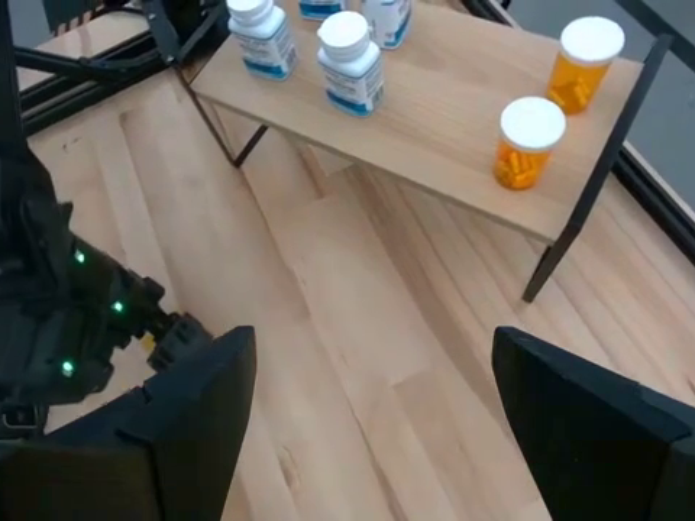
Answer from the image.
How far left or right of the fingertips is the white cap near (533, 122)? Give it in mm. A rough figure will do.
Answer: Right: 132 millimetres
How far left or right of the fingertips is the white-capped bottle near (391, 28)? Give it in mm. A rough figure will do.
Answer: Right: 42 millimetres
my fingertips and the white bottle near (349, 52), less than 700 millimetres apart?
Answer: Yes
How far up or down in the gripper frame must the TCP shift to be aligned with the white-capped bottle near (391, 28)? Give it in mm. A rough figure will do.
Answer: Up: 109 millimetres
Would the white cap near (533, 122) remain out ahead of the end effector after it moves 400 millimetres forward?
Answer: No
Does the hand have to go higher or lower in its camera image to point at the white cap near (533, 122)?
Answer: Up
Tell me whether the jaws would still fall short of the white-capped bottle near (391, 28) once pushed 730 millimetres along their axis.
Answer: No
